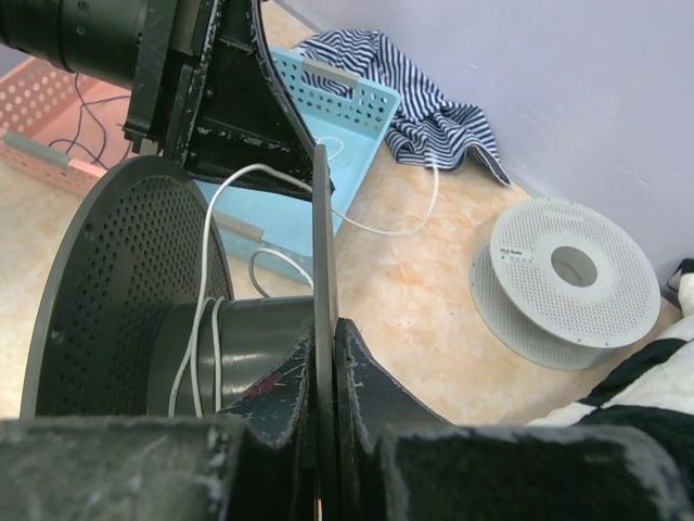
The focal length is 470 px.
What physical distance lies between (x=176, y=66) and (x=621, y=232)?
55.0 cm

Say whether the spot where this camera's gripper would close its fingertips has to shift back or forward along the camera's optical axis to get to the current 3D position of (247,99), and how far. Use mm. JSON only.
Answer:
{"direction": "forward", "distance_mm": 68}

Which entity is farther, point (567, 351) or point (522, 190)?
point (522, 190)

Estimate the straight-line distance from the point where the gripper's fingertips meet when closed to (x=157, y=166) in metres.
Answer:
0.092

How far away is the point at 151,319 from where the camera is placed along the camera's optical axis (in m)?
0.167

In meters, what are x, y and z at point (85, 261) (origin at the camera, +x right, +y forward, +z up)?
(-0.075, 0.133, 0.000)

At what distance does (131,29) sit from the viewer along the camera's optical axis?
0.191 meters

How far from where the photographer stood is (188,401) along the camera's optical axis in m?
0.162

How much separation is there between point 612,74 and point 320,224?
56.4 cm

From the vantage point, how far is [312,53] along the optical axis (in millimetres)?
714

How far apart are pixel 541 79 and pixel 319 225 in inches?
23.19

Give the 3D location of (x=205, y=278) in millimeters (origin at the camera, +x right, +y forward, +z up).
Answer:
(-62, 205, -8)

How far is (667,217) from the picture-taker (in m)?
0.596

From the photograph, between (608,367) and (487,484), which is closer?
(487,484)

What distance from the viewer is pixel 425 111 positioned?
70.7cm

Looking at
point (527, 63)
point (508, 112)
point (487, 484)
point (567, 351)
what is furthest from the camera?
point (508, 112)

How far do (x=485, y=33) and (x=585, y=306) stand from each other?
39.5cm

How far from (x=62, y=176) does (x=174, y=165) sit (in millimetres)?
417

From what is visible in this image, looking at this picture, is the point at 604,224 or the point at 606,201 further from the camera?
the point at 606,201

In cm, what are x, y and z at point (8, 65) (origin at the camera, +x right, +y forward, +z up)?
(-49.0, 66.9, 28.1)

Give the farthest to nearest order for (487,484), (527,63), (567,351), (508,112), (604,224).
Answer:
(508,112) → (527,63) → (604,224) → (567,351) → (487,484)

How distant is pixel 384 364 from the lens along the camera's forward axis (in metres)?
0.500

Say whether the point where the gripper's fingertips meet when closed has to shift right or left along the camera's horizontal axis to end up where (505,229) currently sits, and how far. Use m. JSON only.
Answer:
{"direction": "right", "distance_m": 0.188}

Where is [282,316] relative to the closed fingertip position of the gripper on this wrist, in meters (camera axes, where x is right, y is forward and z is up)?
(-0.020, 0.032, 0.000)

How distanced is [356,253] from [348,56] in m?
0.342

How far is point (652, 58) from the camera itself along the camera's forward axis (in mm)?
520

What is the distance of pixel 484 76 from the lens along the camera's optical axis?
0.678m
